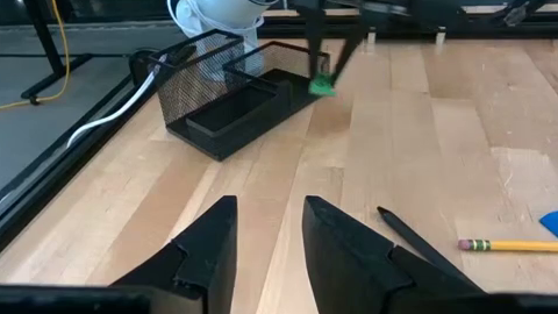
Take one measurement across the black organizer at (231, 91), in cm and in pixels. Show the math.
Actual span ≈ 14.6 cm
Opposite edges: (214, 30), (256, 138)
Span in pixels = √((256 - 214)² + (138 - 30)²) = 116 px
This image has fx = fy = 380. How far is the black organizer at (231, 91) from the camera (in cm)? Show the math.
Depth = focal length × actual span / span in pixels = 380 × 14.6 / 116 = 47.8 cm
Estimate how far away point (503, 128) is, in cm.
40.4
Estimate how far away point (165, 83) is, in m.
0.43
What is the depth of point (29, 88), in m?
2.71
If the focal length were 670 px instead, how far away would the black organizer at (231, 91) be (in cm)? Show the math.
Depth = focal length × actual span / span in pixels = 670 × 14.6 / 116 = 84.3 cm
